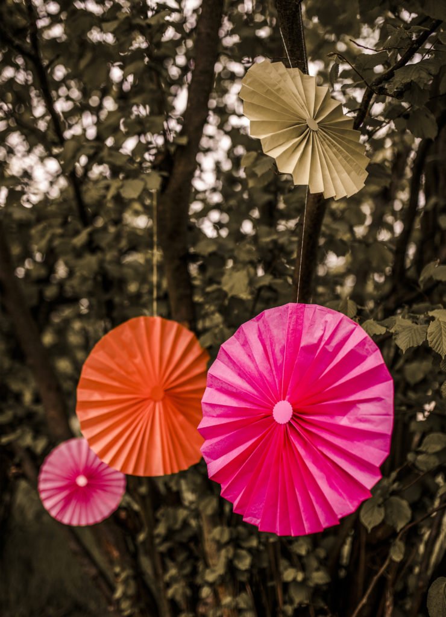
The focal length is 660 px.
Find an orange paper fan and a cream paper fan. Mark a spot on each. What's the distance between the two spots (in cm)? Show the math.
Orange paper fan: pixel (143, 397), depth ≈ 142.7 cm
Cream paper fan: pixel (304, 129), depth ≈ 112.8 cm
Gap across the image ≈ 58.3 cm
Depth gap = 142.7 − 112.8 = 29.9 cm
Distance = √(gap across the image² + depth gap²) = √(58.3² + 29.9²) = 65.5 cm
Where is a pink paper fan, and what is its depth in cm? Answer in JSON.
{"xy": [296, 418], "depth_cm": 113.0}
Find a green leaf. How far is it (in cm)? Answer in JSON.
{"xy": [412, 75], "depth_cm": 119.3}
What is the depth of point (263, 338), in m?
1.155
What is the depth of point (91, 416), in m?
1.427
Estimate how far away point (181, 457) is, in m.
1.434
